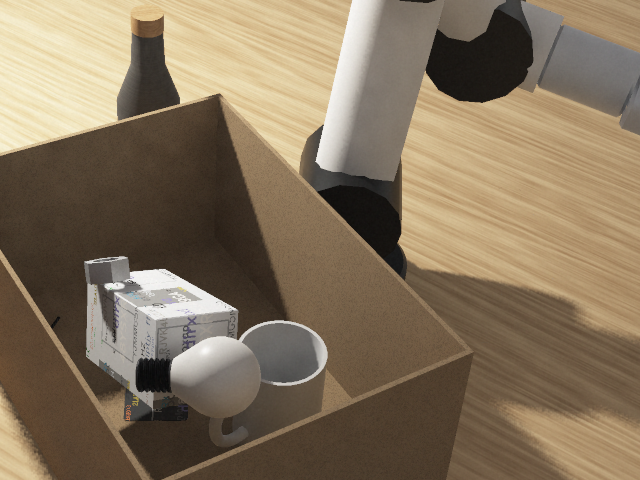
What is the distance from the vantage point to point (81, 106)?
138.5cm

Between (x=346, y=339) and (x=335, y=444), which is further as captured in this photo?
(x=346, y=339)

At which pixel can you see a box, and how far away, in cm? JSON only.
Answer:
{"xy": [151, 325], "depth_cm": 90.0}

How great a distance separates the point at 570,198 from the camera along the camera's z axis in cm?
132.0

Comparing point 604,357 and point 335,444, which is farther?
point 604,357

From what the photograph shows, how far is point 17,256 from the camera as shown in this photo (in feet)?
3.59

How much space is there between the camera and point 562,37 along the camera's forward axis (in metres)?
1.06

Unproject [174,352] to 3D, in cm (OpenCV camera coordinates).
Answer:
(-10.9, 8.4, 90.8)

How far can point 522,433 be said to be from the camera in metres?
1.05

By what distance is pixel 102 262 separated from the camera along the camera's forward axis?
3.132 feet

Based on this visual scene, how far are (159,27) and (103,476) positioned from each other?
43.6cm

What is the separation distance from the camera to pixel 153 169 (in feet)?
3.68

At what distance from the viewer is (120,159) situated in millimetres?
1094

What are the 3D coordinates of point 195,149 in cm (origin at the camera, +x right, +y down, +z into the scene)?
(-11.6, -8.5, 113.7)

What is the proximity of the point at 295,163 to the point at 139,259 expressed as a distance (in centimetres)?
23.5

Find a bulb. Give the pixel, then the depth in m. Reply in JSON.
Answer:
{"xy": [205, 376], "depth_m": 0.857}

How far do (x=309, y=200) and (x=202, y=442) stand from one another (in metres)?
0.22

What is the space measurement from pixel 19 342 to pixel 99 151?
207mm

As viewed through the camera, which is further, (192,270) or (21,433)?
(192,270)
